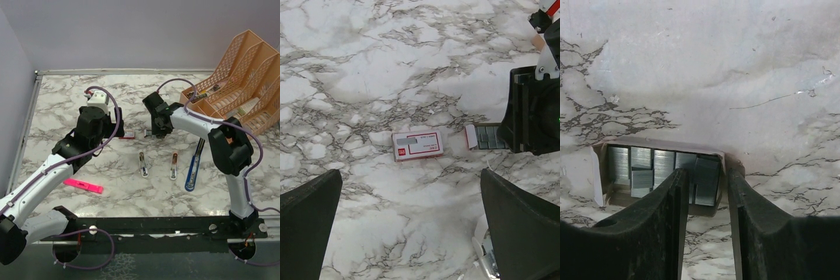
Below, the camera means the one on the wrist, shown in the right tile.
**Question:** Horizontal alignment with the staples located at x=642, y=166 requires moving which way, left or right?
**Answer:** left

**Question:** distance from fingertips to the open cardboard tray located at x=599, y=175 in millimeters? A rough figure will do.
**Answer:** 65 millimetres

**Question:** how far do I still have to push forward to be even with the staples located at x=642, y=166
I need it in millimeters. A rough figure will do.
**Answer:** 5 millimetres

